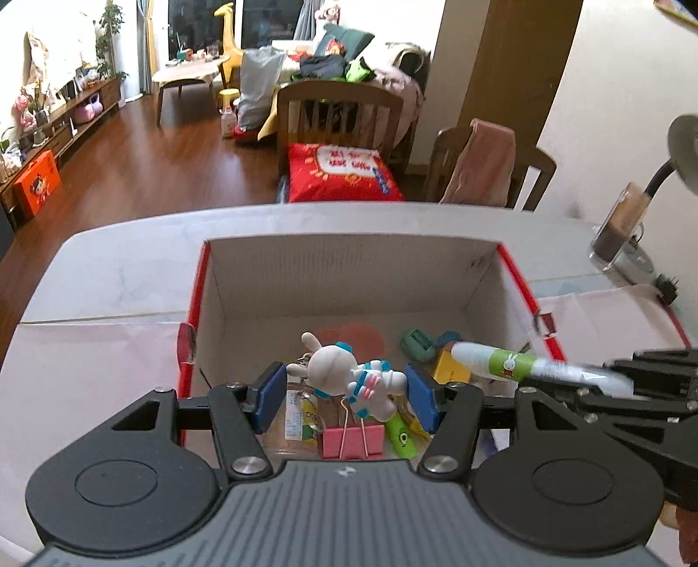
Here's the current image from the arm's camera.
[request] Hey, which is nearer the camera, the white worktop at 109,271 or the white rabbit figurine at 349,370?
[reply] white rabbit figurine
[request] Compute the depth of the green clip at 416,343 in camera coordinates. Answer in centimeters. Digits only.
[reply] 31.2
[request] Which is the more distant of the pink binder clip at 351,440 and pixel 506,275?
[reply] pixel 506,275
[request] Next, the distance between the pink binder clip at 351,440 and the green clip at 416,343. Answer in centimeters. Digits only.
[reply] 11.8
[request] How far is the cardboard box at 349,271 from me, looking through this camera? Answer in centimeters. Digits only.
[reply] 30.1
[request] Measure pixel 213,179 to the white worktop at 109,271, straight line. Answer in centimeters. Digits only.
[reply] 173.2
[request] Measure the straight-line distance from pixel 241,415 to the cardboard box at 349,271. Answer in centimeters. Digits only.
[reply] 22.8
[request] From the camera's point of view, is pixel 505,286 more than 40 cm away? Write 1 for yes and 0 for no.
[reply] 0
